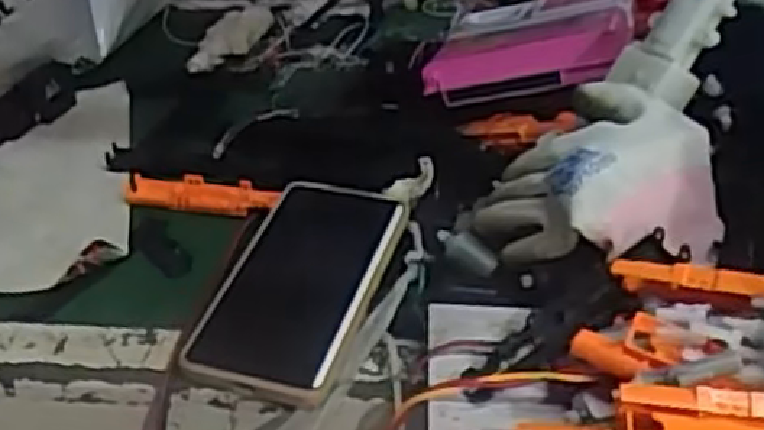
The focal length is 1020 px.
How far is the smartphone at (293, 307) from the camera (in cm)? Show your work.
Opposite edges: (340, 187), (248, 390)
True size across the line of sight ~ 12.2 cm
Size in the image = sqrt((340 - 248)**2 + (390 - 187)**2) = 223 px
Depth = focal length * true size / size in the image = 1020 * 12.2 / 223 = 55.8 cm
